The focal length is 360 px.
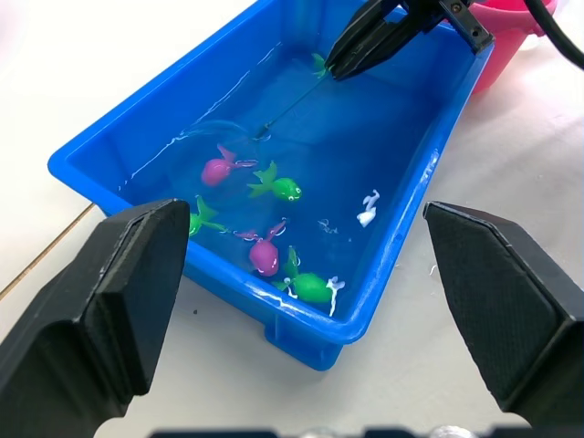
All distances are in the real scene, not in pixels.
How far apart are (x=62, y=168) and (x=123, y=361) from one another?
0.155m

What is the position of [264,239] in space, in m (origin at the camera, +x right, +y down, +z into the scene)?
(-0.018, 0.014, 0.233)

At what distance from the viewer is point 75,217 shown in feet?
0.806

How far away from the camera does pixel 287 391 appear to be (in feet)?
0.645

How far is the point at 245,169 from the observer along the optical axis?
0.262 meters

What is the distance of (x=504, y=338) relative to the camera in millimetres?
68

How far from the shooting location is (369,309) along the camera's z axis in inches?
6.15

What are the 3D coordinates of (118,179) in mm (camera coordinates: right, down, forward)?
(-109, -25, 225)

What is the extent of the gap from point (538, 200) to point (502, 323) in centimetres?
27.1

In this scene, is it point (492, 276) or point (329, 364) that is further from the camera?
point (329, 364)

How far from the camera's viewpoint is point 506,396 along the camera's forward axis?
68 millimetres

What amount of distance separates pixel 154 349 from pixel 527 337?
7.0cm

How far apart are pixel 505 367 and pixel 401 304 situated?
0.156 m

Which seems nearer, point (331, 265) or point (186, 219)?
point (186, 219)

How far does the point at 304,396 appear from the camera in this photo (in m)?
0.196

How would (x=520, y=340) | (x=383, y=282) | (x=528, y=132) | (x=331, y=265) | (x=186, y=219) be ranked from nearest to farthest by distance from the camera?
(x=520, y=340) → (x=186, y=219) → (x=383, y=282) → (x=331, y=265) → (x=528, y=132)

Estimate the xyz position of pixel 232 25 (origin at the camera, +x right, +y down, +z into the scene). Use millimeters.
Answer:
(-44, -143, 266)

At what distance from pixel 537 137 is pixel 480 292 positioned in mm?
326

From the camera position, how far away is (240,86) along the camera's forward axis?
0.300 m

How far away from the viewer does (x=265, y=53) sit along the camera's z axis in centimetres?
31.7

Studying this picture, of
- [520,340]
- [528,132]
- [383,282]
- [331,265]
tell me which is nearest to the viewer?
[520,340]

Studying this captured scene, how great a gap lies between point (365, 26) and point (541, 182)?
0.194 meters
